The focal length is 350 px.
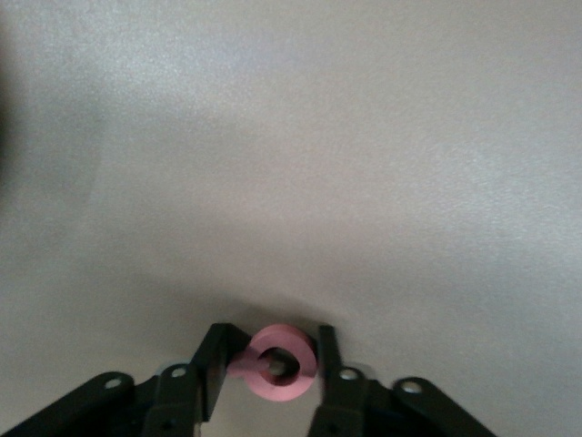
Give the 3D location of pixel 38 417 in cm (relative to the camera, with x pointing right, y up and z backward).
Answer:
(-6.8, -5.2, -9.3)

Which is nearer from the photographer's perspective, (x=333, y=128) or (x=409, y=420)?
(x=409, y=420)

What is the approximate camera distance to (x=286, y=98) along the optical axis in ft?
0.453

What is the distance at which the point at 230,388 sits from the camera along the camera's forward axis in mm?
158

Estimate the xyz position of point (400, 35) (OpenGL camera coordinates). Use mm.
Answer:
(41, 71, -133)

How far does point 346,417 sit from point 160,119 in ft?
0.405

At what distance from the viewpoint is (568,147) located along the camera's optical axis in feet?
0.456

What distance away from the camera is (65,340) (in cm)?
15.6

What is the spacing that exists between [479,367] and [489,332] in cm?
1.7

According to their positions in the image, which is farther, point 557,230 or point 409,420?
point 557,230

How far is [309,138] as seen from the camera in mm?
140

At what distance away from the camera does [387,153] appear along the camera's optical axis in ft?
0.461

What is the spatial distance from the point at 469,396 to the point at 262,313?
0.330 ft

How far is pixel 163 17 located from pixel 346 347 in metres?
0.153

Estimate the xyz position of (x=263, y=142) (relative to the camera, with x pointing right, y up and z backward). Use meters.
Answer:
(-0.012, 0.032, -0.141)

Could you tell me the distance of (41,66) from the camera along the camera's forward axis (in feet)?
0.452

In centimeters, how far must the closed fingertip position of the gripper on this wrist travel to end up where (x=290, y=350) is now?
2.2

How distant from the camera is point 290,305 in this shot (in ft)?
0.497

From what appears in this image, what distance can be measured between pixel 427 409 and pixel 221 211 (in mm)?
100

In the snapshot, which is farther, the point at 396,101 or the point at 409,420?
the point at 396,101

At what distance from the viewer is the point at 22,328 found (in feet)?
0.511

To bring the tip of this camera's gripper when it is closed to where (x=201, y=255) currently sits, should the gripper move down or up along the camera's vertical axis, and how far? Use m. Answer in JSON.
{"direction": "up", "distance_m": 0.048}

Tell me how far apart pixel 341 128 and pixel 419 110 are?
31mm

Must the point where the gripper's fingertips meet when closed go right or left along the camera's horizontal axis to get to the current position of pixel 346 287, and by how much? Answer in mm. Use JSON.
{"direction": "right", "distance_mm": 33}

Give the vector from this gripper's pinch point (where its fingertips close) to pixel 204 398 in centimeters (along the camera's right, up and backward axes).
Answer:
(-2.1, 0.0, 4.0)
